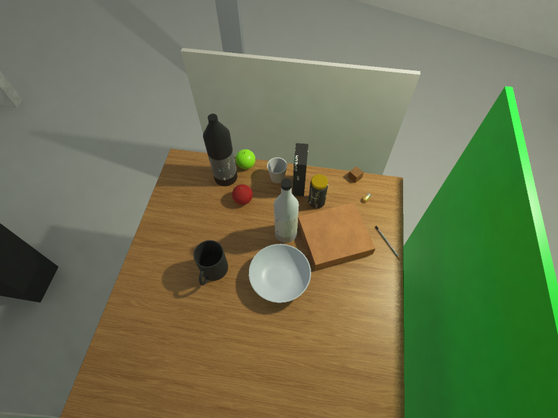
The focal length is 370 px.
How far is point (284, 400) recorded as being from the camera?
1020 millimetres

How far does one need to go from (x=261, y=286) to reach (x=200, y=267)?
0.20 meters

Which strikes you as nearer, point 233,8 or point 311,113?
point 311,113

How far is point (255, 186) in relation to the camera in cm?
139.0

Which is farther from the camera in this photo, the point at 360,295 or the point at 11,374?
the point at 11,374

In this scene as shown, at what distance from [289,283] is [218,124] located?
0.55 metres

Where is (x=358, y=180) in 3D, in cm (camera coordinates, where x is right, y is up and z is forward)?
(29.7, 10.6, 139.6)

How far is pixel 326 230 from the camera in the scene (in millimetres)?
1241

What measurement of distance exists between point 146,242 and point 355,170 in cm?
78.8

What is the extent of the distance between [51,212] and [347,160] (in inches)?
74.40

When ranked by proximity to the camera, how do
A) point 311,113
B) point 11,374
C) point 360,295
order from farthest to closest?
1. point 11,374
2. point 311,113
3. point 360,295

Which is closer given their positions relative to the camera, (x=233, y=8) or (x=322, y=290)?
(x=322, y=290)

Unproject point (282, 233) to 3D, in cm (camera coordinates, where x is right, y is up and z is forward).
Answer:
(1.0, -7.8, 121.0)

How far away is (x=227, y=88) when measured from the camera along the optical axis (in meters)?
1.61

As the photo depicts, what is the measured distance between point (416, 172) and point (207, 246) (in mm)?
1803

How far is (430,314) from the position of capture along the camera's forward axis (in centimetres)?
135.3

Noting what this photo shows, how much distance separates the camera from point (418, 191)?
7.992ft

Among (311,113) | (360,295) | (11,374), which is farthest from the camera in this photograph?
(11,374)

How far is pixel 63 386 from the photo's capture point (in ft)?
6.08

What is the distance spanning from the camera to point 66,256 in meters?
2.22

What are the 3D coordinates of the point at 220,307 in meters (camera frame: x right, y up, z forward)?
(-0.181, -0.306, 1.155)

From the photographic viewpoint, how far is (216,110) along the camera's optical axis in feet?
5.70

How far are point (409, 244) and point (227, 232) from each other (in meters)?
0.94
